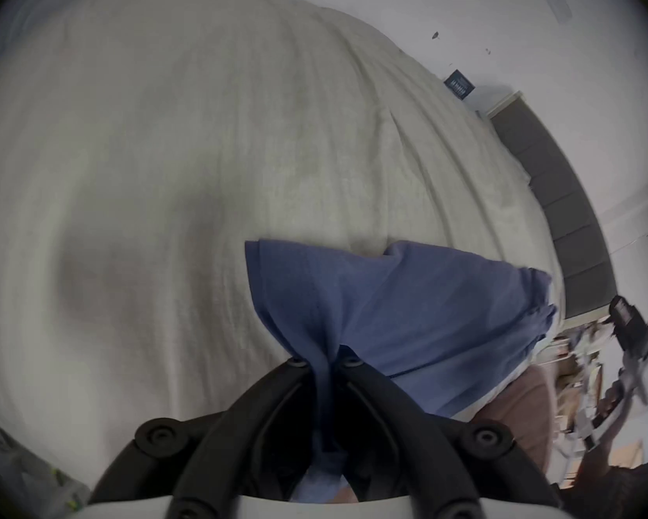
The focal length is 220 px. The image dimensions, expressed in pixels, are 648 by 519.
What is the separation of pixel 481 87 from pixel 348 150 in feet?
4.351

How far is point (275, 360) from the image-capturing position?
4.49 inches

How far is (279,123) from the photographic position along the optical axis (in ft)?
0.537

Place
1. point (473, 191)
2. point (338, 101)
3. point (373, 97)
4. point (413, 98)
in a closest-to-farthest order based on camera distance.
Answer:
point (338, 101) < point (373, 97) < point (473, 191) < point (413, 98)

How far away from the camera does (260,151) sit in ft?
0.486

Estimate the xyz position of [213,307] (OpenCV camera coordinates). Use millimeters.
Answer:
(-59, 26, 109)

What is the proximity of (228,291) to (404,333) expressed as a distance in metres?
0.117

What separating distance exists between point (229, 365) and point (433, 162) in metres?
0.324

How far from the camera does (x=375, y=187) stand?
0.615 ft

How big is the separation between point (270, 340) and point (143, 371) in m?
0.074

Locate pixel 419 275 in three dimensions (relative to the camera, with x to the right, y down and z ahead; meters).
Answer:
(0.074, 0.012, 0.161)

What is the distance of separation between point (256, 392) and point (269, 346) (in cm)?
4.9

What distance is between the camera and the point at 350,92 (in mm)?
234

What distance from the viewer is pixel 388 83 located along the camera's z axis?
0.324 m

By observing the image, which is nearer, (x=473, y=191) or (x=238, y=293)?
(x=238, y=293)

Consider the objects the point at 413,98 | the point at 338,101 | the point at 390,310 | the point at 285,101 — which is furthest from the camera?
the point at 413,98

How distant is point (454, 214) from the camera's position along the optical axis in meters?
0.246

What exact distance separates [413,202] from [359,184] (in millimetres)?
65

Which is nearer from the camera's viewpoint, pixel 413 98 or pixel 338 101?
pixel 338 101

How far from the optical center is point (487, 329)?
0.175 m

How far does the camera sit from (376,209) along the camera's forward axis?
0.589 ft

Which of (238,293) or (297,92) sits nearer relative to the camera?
(238,293)

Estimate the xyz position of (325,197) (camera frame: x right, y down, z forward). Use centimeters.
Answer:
(0.1, -4.6, 16.0)
